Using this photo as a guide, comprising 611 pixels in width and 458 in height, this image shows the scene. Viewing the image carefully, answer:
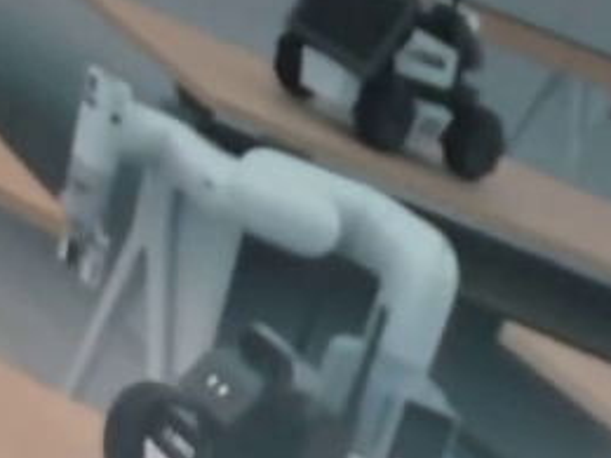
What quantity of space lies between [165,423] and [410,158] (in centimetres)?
5.2

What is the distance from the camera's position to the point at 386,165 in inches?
6.21

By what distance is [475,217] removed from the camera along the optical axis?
152 mm

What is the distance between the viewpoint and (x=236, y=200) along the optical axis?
17.0 centimetres

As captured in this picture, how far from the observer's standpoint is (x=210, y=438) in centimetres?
17.9

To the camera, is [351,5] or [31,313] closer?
[351,5]

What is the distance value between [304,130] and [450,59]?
0.021 metres

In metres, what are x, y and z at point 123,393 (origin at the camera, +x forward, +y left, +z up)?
(0.188, 0.024, -0.022)

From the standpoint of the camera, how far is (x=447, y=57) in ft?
0.496

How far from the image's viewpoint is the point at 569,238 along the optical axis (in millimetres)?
145

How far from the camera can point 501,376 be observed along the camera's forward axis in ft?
0.498

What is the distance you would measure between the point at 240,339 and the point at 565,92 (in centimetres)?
5.3

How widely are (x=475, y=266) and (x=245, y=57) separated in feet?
0.122

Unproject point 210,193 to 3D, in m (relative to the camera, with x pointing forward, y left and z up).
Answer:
(0.173, 0.011, 0.004)

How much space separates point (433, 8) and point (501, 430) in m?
0.045

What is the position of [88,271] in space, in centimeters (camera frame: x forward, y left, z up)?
(18.8, 2.8, -0.6)

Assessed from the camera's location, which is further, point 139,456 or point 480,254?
point 139,456

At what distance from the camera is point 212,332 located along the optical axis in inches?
6.93

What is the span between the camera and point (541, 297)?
5.83 inches
